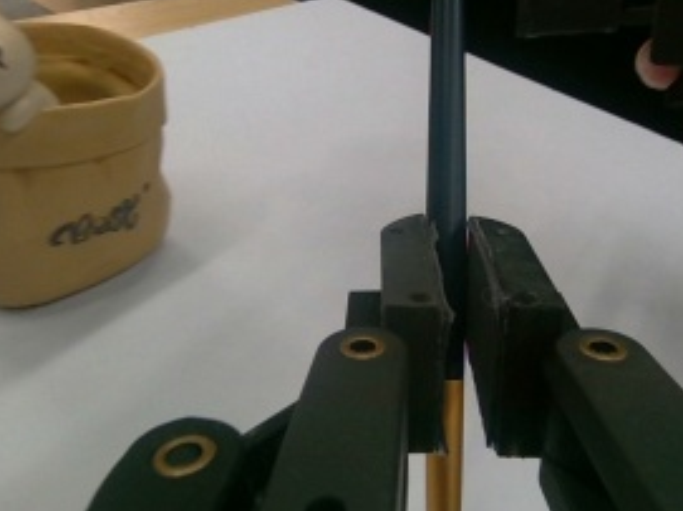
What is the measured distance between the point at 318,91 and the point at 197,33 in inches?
4.44

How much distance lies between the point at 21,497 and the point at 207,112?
24.0 centimetres

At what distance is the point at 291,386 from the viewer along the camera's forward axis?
8.02 inches

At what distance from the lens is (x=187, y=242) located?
25.2cm

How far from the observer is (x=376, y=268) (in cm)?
26.2

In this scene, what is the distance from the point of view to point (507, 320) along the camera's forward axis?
0.244ft

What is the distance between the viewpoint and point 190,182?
0.287 meters

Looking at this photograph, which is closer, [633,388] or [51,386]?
[633,388]

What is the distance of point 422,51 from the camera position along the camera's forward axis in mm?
493

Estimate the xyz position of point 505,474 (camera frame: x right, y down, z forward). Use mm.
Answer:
(59, 79, 191)

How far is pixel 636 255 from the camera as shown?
31.1 cm

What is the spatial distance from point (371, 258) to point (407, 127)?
0.146 m

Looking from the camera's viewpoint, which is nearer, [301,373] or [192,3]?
[301,373]

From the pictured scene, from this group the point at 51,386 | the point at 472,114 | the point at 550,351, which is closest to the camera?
the point at 550,351

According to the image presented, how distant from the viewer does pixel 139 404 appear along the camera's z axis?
0.618ft

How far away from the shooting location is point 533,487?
0.188m

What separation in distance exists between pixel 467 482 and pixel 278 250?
13.1cm

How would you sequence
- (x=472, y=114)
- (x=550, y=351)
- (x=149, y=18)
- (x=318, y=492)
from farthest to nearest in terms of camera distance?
(x=149, y=18)
(x=472, y=114)
(x=550, y=351)
(x=318, y=492)

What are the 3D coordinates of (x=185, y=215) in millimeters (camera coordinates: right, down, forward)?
(-73, -19, 265)

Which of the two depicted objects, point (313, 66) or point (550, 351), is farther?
point (313, 66)

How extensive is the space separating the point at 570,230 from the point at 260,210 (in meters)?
0.183

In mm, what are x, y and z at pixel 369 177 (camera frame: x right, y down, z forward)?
(17, -46, 320)

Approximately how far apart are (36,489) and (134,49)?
6.06 inches
